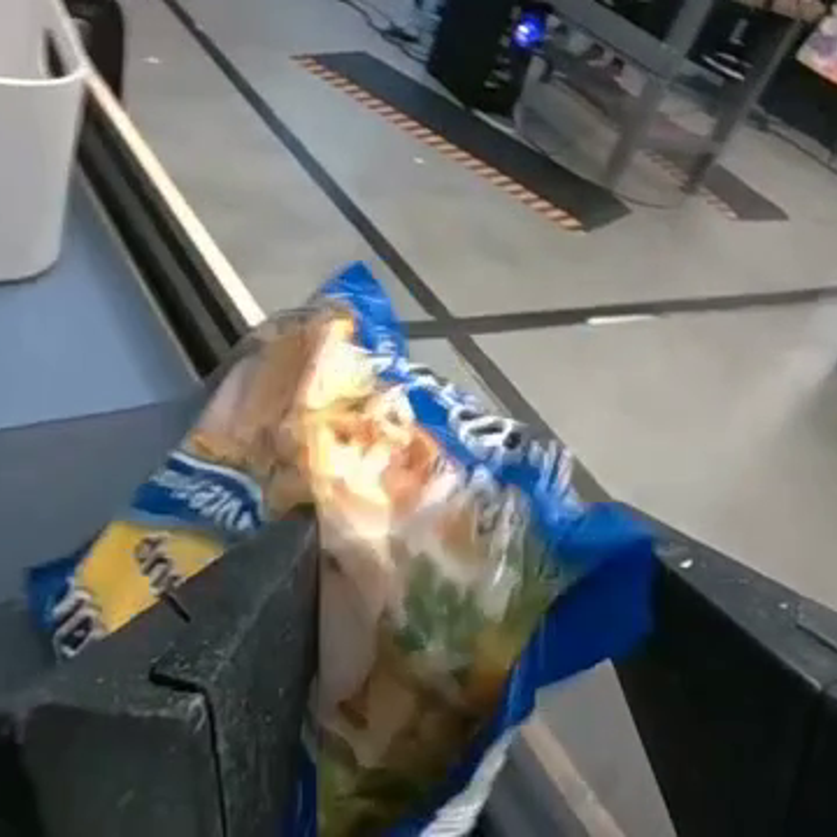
Input: how far away is the packet near (484,573) from the camera in this shot
Use cm.
Output: Looks like 9.9 cm.
